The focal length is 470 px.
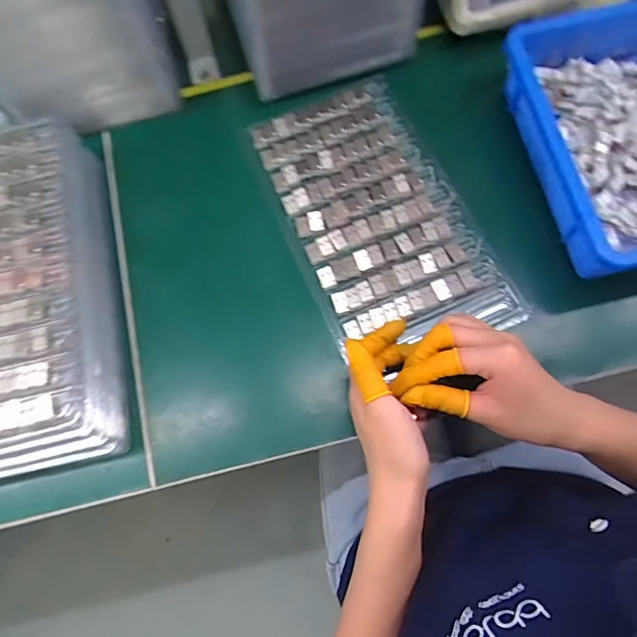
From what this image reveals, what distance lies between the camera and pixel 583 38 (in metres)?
0.452

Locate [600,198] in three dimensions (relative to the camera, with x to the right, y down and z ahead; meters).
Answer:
(0.255, -0.108, 0.434)

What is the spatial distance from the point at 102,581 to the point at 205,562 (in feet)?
0.745

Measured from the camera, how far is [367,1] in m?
0.429

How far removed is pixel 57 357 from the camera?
36.0 centimetres

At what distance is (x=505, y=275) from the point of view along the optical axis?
1.395 feet

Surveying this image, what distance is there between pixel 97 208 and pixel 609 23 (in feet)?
1.660

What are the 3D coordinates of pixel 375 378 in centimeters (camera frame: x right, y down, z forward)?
(4.0, 4.1, 32.4)

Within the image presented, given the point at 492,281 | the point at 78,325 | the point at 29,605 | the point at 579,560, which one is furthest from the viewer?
the point at 29,605

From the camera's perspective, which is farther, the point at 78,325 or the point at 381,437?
the point at 78,325

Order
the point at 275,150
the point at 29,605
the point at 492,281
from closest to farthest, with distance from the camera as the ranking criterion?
the point at 492,281 < the point at 275,150 < the point at 29,605

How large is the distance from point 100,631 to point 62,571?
157 mm

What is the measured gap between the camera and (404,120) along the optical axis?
0.485 m

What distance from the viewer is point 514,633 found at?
0.223 m

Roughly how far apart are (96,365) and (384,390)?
0.761 ft

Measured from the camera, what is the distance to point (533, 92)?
1.423ft

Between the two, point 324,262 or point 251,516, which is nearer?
point 324,262

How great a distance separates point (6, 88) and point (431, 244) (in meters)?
0.429

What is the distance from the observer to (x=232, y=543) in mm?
1095

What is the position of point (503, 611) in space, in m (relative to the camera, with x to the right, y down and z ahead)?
(0.094, 0.149, 0.237)

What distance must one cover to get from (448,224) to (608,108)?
0.183 meters

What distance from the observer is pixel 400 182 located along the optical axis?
0.457m

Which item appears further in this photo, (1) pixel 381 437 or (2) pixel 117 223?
(2) pixel 117 223
